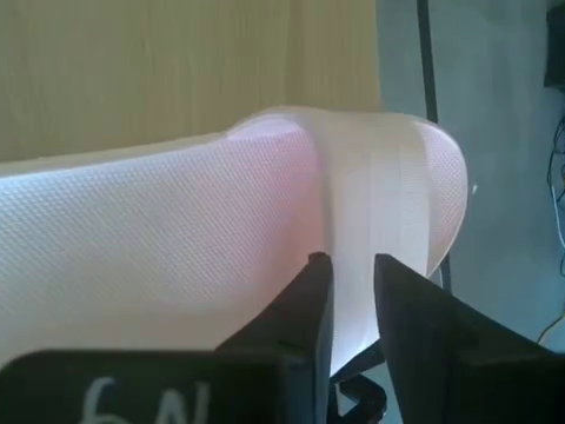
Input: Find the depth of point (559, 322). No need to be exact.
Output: Depth: 2.64 m.
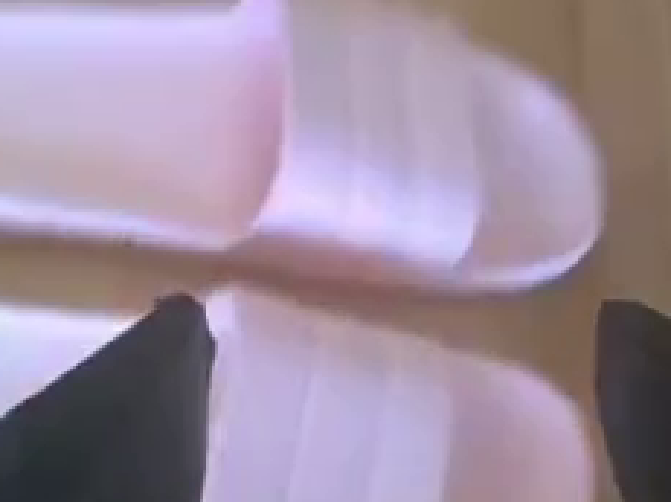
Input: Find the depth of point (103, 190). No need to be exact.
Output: Depth: 0.30 m.
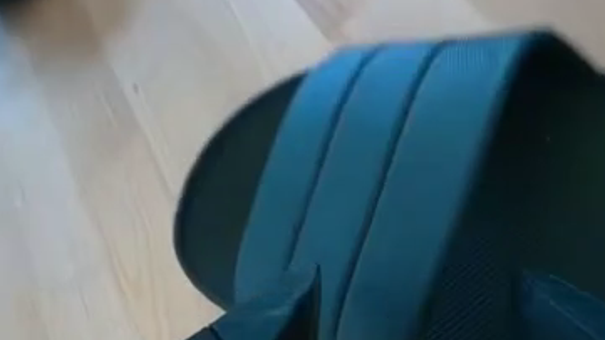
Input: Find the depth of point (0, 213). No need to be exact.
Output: Depth: 0.31 m.
